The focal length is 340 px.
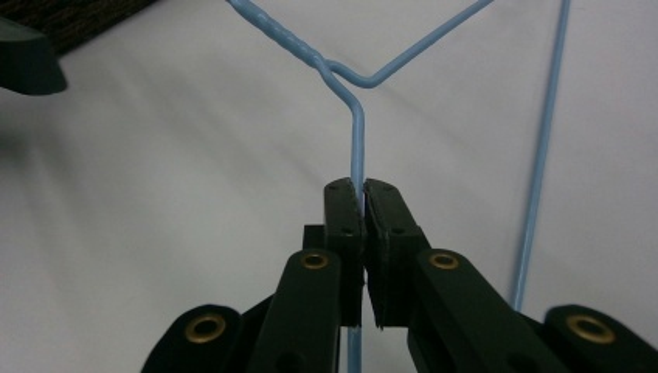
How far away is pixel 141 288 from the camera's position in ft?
0.559

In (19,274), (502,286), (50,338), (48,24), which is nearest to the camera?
(502,286)

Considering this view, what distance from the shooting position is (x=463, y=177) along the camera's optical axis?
170 mm

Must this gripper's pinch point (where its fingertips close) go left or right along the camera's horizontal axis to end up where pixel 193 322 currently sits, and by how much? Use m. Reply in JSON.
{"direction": "left", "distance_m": 0.031}

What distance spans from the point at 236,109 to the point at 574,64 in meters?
0.203

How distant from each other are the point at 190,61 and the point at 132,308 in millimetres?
174

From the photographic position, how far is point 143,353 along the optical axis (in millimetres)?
155

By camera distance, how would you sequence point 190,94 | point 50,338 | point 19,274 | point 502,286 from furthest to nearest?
1. point 190,94
2. point 19,274
3. point 50,338
4. point 502,286

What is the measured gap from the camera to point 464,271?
66 mm

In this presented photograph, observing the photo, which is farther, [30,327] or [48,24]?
[48,24]

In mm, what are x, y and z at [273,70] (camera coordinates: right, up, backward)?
(-37, 78, -229)

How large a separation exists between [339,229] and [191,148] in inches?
6.32

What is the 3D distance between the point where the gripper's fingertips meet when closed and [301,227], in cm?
6.5

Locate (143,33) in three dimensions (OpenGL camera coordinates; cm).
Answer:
(-15.3, 12.6, -27.7)

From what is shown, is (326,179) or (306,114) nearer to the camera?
(326,179)

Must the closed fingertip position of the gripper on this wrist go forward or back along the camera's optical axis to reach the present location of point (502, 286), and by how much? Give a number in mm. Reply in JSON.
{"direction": "forward", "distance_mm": 31}

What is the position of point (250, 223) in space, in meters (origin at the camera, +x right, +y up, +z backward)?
(-0.041, -0.019, -0.178)

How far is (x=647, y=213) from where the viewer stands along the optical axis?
0.147m

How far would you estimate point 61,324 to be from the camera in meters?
0.169

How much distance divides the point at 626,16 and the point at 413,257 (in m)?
0.235

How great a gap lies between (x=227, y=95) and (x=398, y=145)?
0.119m

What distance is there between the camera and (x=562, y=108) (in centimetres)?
17.9

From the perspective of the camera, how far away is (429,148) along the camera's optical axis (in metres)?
0.181

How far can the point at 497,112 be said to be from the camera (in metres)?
0.184

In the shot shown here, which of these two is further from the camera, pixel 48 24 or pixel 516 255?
pixel 48 24

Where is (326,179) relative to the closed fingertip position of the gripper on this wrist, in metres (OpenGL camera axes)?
(-0.010, 0.010, -0.070)

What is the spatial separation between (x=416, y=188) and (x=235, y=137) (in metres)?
0.113
